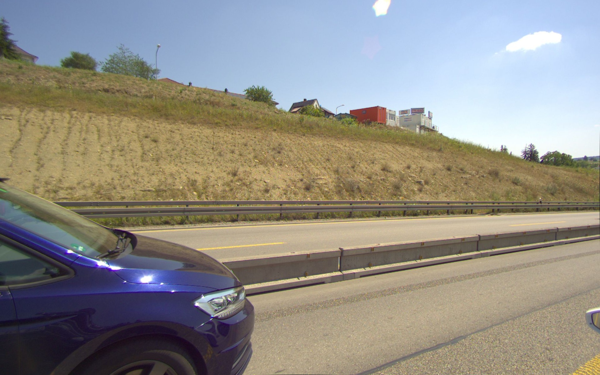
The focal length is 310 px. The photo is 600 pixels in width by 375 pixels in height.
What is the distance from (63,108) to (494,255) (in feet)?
75.1

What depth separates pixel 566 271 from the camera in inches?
230

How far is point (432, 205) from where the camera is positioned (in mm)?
18650

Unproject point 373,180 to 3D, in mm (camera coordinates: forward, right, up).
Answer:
(24398, 5638, 725)

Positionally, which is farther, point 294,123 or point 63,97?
point 294,123

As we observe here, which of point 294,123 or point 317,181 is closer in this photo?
point 317,181

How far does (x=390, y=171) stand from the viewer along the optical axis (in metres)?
27.0

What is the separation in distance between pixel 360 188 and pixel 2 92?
73.8 feet

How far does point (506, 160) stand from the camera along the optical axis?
44.6 metres

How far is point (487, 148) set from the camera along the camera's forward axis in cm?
4610

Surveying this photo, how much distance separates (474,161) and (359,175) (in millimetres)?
22346

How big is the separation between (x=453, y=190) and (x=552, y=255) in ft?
74.3

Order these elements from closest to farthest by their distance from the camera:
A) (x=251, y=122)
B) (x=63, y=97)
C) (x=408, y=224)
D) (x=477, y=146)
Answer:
1. (x=408, y=224)
2. (x=63, y=97)
3. (x=251, y=122)
4. (x=477, y=146)

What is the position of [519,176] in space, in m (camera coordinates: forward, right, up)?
(39.51, 27.85, 1.61)

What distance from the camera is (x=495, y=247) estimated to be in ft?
24.7

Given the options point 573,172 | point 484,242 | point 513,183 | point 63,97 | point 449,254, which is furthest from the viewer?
point 573,172

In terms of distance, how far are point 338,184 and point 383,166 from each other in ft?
25.8

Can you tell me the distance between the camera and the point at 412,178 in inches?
1080

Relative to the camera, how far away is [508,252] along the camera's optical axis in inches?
295

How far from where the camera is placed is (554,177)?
45777 millimetres

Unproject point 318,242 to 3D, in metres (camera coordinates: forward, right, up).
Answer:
(8.23, 0.45, -1.35)

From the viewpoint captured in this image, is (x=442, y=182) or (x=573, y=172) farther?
(x=573, y=172)

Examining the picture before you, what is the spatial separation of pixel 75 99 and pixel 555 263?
24.7m
